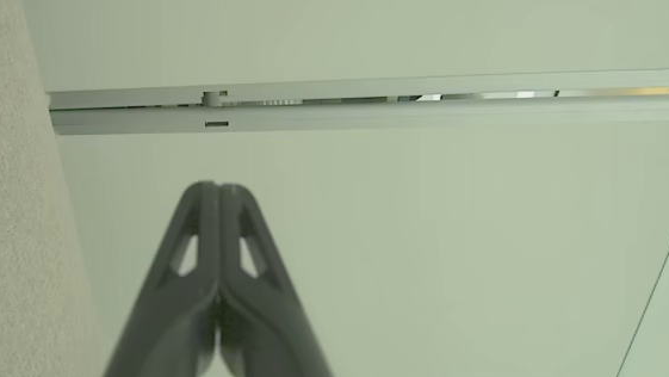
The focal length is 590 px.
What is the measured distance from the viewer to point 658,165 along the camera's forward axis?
0.961 meters

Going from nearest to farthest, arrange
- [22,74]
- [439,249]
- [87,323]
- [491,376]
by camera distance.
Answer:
[22,74]
[87,323]
[439,249]
[491,376]

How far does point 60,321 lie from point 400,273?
668 millimetres

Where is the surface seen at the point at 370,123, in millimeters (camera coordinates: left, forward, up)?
(-49, 867, 95)

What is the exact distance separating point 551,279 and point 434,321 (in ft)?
0.655

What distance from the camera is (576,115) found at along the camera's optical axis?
892 millimetres

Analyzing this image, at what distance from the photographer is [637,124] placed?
917mm

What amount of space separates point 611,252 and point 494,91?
1.208ft

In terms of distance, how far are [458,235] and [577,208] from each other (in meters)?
0.177

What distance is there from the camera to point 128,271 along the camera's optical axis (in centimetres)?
95.9

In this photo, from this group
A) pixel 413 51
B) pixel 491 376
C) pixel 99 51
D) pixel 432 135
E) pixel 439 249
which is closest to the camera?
pixel 99 51

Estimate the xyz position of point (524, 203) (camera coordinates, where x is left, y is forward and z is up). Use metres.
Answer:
(-0.280, 0.967, -0.021)

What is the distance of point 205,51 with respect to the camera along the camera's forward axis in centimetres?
78.1

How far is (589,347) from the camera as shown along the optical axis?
3.816ft

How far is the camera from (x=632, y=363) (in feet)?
3.905

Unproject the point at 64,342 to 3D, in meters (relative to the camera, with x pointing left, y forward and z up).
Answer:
(0.218, 0.443, -0.128)

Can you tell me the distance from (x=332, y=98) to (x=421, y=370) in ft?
1.919

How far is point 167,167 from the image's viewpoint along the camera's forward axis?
2.856 ft

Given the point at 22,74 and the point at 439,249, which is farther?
the point at 439,249

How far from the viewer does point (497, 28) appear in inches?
32.12

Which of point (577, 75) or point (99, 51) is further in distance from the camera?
point (577, 75)

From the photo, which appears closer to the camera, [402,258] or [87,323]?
[87,323]

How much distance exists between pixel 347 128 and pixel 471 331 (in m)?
0.471
